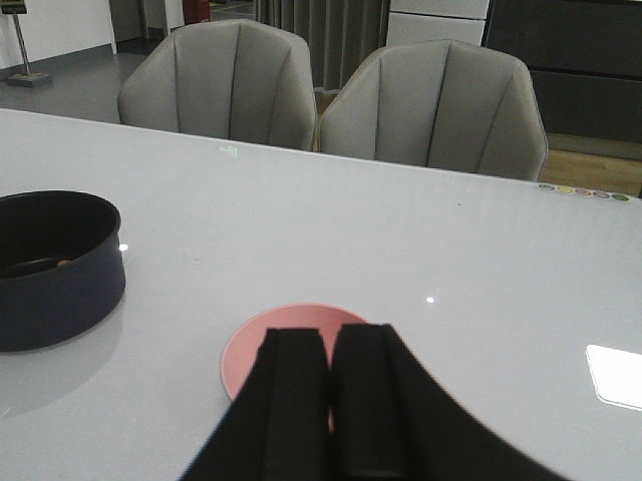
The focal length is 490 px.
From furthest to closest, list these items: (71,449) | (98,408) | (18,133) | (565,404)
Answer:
(18,133), (565,404), (98,408), (71,449)

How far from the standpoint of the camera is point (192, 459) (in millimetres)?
369

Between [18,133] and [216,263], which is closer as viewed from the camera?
[216,263]

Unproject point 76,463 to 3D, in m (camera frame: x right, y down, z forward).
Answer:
(-0.176, 0.171, 0.363)

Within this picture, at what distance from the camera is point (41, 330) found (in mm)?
446

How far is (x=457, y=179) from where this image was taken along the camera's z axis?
0.84 metres

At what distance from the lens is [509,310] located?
54.2 centimetres

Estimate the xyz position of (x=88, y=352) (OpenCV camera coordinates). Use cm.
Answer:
(-21.2, 11.4, 46.0)

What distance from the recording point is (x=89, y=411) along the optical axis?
0.40 m

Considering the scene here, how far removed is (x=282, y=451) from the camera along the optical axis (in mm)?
70

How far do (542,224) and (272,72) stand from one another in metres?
0.72

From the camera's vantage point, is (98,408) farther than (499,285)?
No

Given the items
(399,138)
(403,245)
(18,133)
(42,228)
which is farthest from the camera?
(399,138)

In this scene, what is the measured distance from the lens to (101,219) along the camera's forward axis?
543 millimetres

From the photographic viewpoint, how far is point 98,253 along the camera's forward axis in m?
0.45

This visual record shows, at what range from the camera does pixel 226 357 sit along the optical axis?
380 millimetres

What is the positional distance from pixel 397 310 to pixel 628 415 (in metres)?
0.22

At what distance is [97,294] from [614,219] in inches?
27.42

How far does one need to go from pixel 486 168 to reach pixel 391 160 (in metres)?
0.21

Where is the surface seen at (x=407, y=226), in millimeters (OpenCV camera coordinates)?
(125, -3, 692)

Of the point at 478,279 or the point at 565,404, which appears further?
the point at 478,279

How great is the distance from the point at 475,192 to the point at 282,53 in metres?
0.61

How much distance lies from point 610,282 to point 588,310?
7.8 cm
